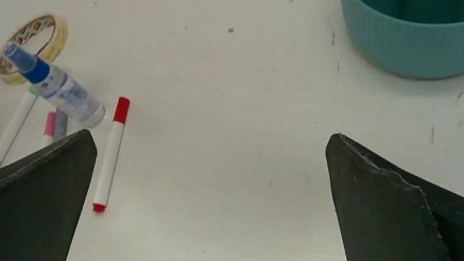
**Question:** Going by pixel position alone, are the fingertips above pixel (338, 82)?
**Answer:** no

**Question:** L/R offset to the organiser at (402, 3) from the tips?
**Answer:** right: 14.9 cm

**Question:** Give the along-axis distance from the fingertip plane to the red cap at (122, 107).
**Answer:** approximately 19.1 cm

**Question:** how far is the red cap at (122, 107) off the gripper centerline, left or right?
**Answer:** left: 10.8 cm

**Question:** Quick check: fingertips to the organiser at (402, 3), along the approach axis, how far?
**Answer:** approximately 19.5 cm

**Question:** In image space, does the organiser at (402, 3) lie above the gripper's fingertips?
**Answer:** yes

